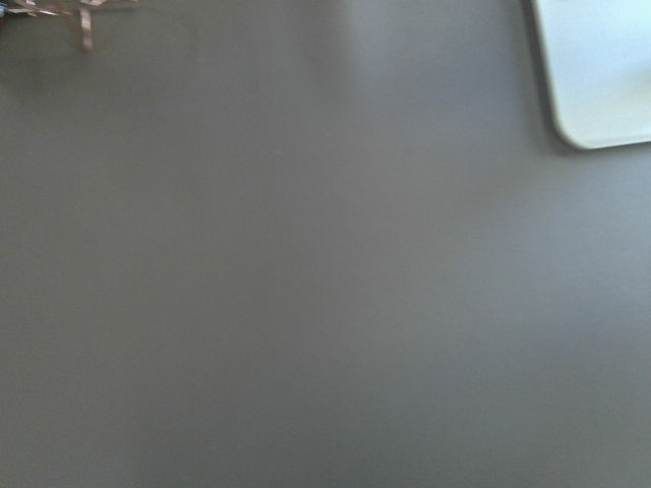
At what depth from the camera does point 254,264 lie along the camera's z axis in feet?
1.32

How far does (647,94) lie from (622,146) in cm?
6.7

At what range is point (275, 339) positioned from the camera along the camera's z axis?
0.40m

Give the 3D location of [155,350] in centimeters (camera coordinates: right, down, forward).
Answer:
(-13.8, 8.3, 38.1)

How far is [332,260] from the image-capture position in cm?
41.3

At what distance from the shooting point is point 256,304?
398 millimetres

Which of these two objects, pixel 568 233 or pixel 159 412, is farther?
pixel 568 233

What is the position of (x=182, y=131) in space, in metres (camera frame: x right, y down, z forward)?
(-0.123, -0.099, 0.406)

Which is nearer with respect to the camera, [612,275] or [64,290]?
[64,290]

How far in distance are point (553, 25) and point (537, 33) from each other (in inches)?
0.78

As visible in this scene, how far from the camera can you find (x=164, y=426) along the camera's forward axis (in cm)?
37.5

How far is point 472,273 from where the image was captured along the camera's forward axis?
1.419ft

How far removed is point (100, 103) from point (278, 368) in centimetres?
26.9

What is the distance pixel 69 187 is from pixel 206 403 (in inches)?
8.20

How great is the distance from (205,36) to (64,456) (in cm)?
36.6

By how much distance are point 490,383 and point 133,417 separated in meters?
0.30

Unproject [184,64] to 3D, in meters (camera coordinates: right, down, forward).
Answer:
(-0.123, -0.159, 0.413)

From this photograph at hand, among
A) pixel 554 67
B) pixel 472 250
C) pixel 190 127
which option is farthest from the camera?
pixel 554 67

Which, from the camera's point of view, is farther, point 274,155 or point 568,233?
point 568,233

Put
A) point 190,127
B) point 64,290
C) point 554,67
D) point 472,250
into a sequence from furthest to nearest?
point 554,67
point 472,250
point 190,127
point 64,290

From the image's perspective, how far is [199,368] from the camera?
38.5cm

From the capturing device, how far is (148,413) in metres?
0.38

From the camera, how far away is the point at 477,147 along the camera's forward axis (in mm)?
449
